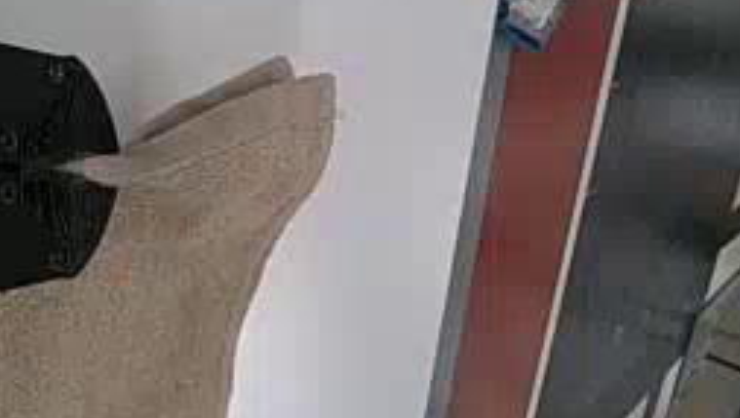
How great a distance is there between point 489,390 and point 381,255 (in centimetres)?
250.5

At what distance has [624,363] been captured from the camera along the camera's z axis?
4420mm

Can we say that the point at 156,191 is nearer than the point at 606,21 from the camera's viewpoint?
Yes

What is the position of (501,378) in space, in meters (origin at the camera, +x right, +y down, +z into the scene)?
(0.567, 0.735, 2.850)

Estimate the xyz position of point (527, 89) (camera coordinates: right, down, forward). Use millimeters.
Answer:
(560, -430, 2275)

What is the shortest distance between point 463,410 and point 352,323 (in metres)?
2.345

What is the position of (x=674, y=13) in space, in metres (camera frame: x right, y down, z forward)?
(1.534, -0.994, 3.226)

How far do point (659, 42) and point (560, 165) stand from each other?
1.064 meters

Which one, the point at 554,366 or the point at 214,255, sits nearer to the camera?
the point at 214,255

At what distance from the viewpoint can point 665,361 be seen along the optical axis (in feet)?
17.681

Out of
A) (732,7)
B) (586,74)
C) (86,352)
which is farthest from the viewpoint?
(732,7)

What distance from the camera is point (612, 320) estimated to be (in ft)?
12.829

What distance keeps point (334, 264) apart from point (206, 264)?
4.21 inches

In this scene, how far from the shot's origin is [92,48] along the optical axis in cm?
24.8

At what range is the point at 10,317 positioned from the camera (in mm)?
236

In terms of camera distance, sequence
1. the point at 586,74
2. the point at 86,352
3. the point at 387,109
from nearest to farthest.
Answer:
the point at 86,352 → the point at 387,109 → the point at 586,74

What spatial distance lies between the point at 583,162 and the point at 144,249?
9.126ft

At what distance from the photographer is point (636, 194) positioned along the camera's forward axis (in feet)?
11.780

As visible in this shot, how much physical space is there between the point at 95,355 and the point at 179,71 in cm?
12.8

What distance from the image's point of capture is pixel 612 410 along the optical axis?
453.3 cm

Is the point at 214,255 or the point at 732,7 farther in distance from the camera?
the point at 732,7

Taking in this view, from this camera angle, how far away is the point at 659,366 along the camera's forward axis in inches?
207.48

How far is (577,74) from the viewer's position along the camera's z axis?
2.550 metres
